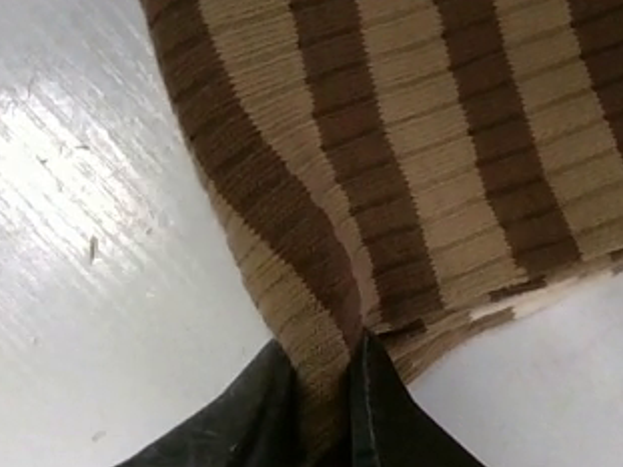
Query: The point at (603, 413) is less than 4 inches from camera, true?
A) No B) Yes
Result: A) No
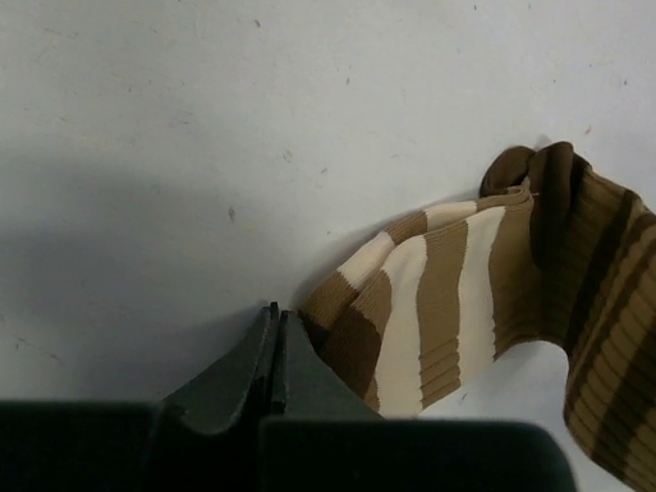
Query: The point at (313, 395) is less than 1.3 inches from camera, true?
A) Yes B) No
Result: B) No
